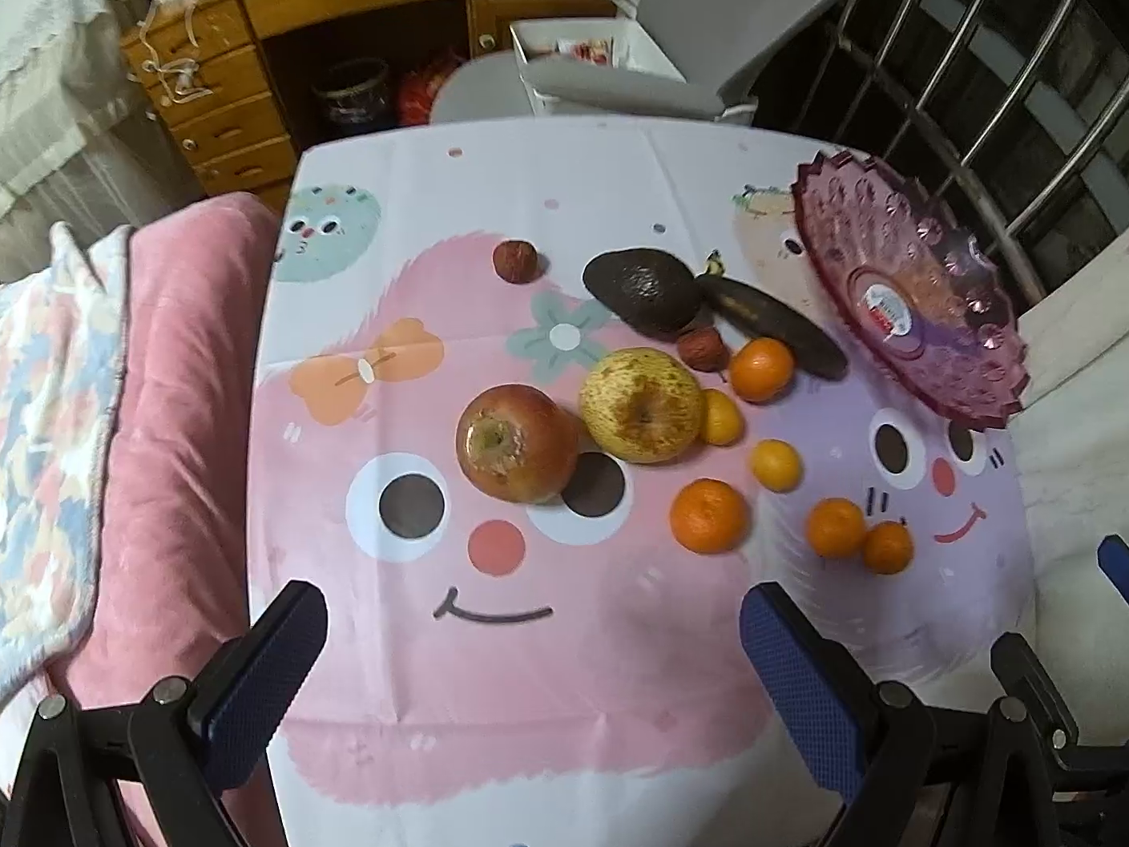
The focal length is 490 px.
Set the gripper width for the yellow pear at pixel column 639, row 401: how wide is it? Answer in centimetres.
6.6 centimetres
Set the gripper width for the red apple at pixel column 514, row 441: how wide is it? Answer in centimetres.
6.8 centimetres
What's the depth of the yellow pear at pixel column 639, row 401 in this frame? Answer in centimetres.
26.2 centimetres
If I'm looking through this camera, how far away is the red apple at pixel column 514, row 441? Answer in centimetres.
25.6 centimetres
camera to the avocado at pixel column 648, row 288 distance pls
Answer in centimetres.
29.6 centimetres
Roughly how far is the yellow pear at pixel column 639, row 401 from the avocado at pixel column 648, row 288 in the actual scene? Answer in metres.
0.084 metres
